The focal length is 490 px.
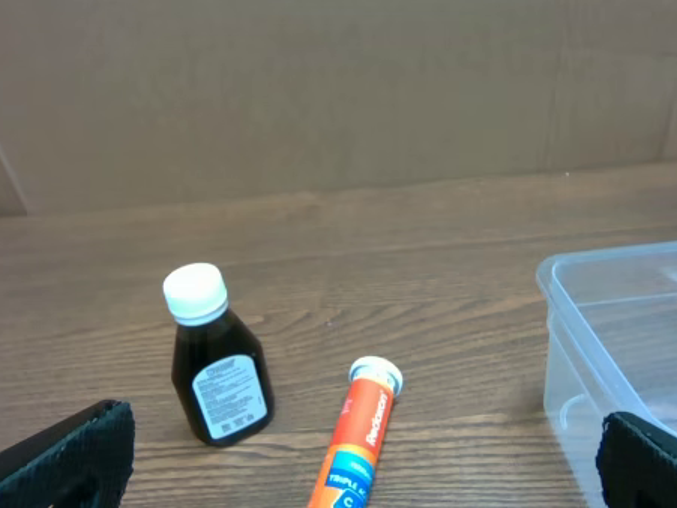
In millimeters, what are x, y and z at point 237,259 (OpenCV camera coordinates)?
(-100, 5, 495)

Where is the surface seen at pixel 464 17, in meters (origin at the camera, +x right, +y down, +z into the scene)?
(0.134, -0.251, 0.510)

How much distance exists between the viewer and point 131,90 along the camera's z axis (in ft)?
1.838

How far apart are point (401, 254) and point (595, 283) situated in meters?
0.222

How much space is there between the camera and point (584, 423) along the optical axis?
0.234m

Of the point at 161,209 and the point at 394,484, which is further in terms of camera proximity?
the point at 161,209

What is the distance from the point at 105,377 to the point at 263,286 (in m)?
0.145

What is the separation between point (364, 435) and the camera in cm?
26.1

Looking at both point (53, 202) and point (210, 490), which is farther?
point (53, 202)

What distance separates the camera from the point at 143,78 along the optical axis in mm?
553

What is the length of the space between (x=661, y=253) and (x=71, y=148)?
0.615m

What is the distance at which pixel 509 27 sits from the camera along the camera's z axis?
514 mm

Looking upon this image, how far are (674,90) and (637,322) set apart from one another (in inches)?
16.16

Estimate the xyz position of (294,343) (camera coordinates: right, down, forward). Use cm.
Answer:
(-3.3, 6.8, 37.2)

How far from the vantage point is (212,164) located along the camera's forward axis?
60.5 cm

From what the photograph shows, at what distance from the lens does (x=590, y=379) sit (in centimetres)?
19.5

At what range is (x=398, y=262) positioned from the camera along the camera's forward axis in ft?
1.497

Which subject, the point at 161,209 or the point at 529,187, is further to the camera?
the point at 161,209

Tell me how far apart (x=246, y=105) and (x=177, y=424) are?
1.225ft

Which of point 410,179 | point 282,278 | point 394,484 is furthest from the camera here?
point 410,179

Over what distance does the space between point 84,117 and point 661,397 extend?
62.2cm

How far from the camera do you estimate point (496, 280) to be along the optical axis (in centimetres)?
41.2

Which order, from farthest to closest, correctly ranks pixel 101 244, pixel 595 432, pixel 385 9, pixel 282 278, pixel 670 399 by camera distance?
pixel 101 244, pixel 385 9, pixel 282 278, pixel 670 399, pixel 595 432
